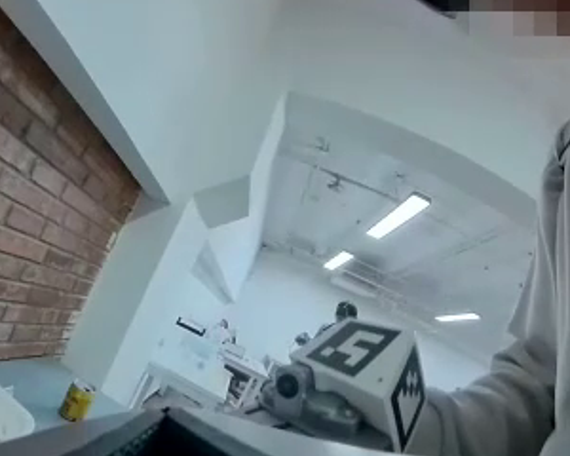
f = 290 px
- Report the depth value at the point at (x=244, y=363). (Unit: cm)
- Approximately 311.2 centimeters.
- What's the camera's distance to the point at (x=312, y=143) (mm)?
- The camera is 3252 millimeters from the point at (x=312, y=143).
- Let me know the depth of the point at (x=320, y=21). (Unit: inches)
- It's 60.1 inches away.
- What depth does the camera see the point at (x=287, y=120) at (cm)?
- That's 152.6 centimeters.
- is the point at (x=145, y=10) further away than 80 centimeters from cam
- No.
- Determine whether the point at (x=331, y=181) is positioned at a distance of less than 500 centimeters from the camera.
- Yes.
